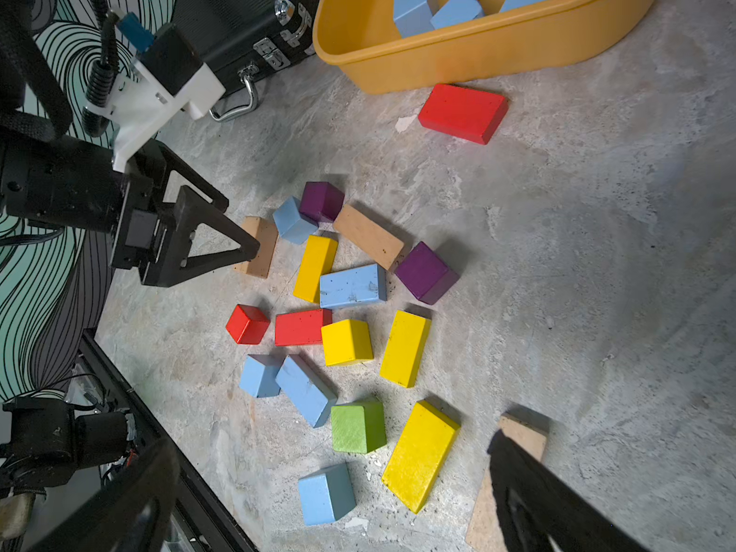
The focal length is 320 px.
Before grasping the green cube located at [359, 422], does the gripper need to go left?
no
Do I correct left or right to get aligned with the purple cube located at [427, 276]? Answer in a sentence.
Aligning the TCP with the purple cube located at [427, 276] requires a shift to the right.
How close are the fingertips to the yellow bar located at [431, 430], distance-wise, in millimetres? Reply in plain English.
Distance from the fingertips to the yellow bar located at [431, 430]: 145 mm.
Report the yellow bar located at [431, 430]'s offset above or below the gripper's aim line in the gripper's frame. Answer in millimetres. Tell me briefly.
It's 94 mm down.
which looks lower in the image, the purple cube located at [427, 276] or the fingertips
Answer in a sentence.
The fingertips are lower in the image.
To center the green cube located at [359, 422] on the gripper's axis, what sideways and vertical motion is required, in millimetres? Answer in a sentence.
It's 24 mm to the right and 102 mm down in the gripper's frame.
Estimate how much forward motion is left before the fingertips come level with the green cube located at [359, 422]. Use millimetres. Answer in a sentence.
Along the gripper's pointing direction, the green cube located at [359, 422] lies ahead of the fingertips by 98 mm.
